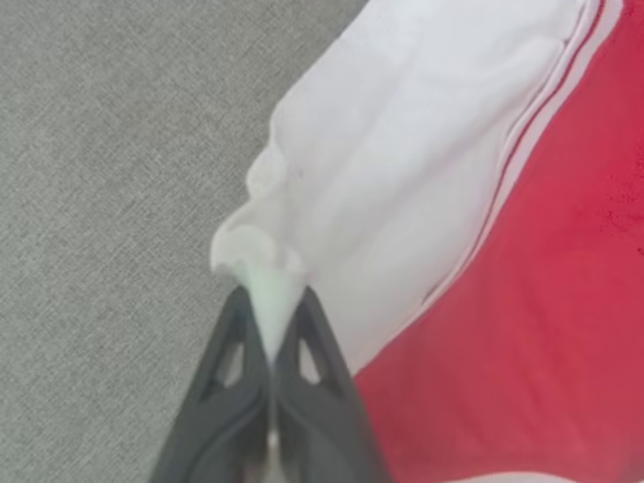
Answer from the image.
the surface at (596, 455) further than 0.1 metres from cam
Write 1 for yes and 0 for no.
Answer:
1
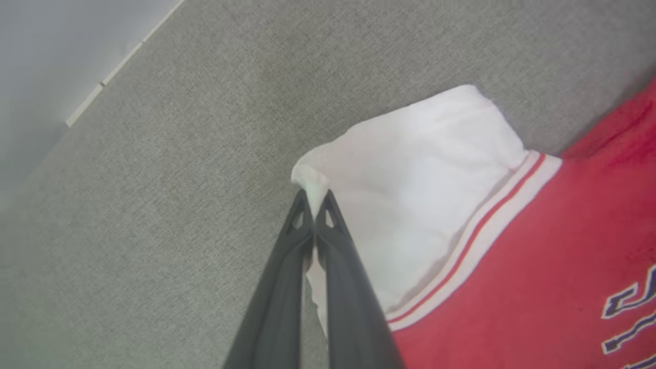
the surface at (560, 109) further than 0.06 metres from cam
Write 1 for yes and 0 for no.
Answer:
1
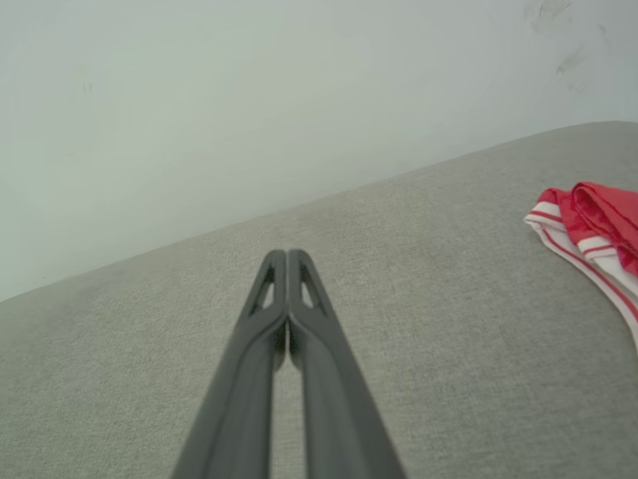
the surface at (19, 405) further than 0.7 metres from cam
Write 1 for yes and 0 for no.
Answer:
0
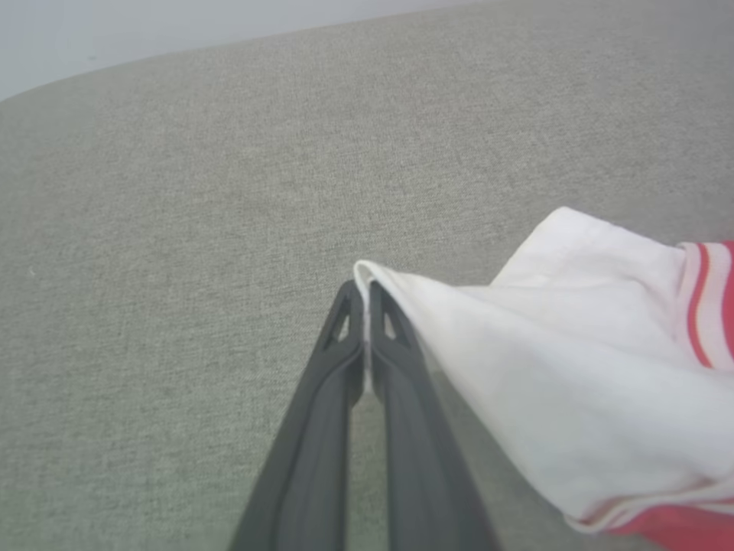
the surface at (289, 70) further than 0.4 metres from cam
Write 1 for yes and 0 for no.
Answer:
0
